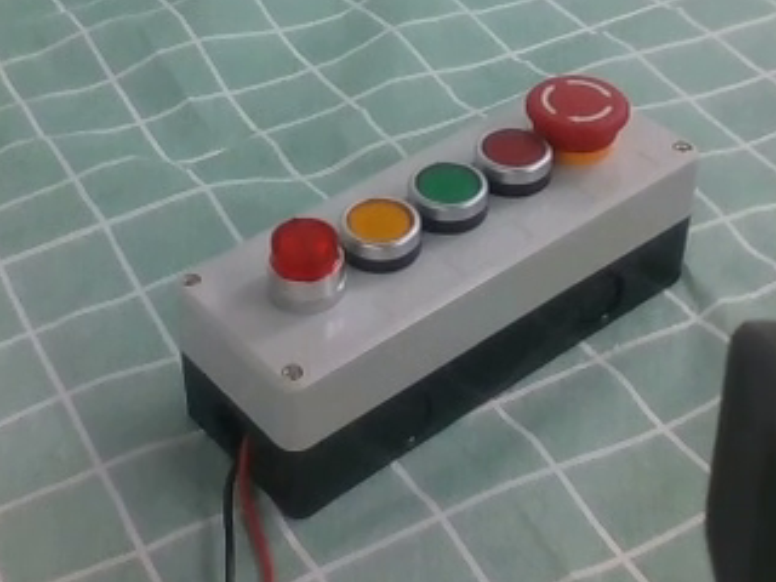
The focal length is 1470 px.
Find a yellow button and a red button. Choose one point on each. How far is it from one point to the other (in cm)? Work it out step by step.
Yellow button: at (377, 221), depth ≈ 51.7 cm
Red button: at (578, 112), depth ≈ 55.4 cm
Gap across the image ≈ 8.8 cm
Depth gap = 55.4 - 51.7 = 3.7 cm
Straight-line distance = √(gap across the image² + depth gap²) = √(8.8² + 3.7²) = 9.5 cm
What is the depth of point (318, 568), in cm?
49.5
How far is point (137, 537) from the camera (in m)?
0.509
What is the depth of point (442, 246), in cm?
52.2
